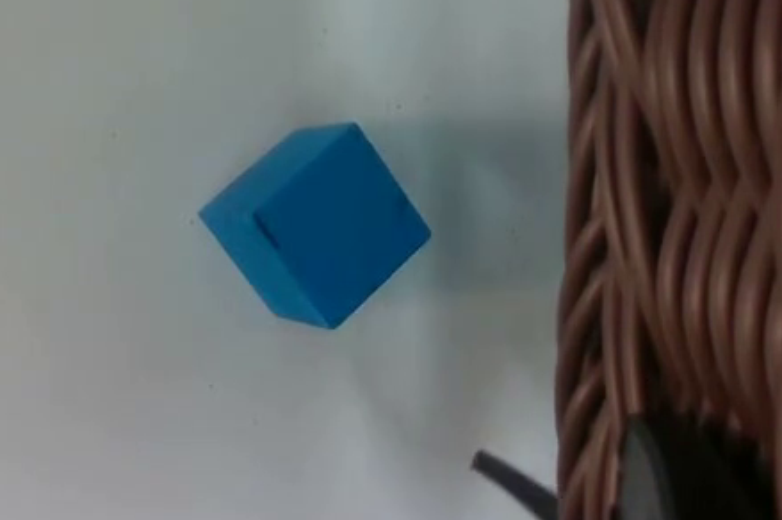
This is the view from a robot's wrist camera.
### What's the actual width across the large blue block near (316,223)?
0.063 m

